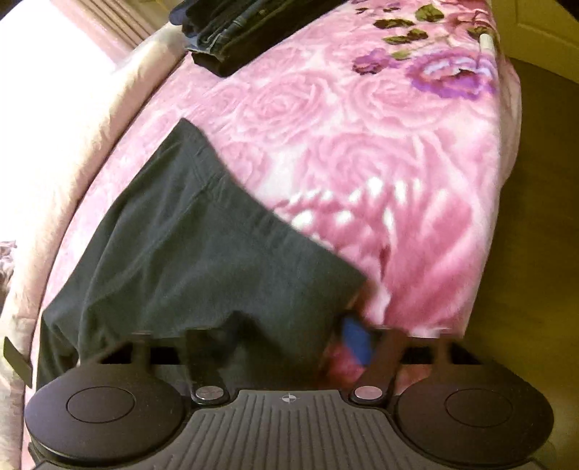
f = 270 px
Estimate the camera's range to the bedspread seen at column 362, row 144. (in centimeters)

Around 18.9 cm.

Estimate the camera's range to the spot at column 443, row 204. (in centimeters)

Around 14.2 cm.

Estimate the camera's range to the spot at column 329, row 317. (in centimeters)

Around 13.1 cm.

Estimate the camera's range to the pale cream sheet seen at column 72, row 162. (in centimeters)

Around 53.0 cm.

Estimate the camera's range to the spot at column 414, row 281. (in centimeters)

Around 14.0 cm.

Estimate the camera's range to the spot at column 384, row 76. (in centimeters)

Around 20.5 cm.

